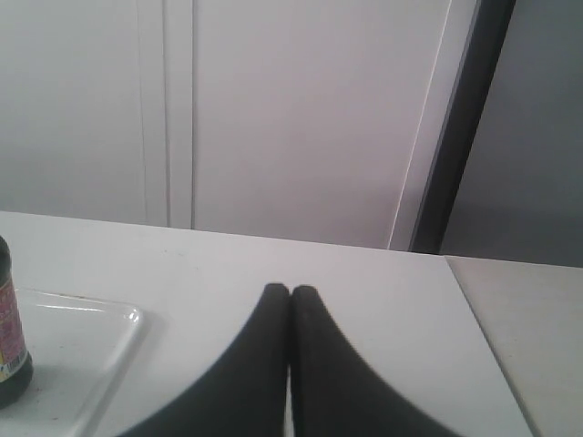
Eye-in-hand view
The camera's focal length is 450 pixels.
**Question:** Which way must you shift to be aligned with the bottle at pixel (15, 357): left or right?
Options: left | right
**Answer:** left

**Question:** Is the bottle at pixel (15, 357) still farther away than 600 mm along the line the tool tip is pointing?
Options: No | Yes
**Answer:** No

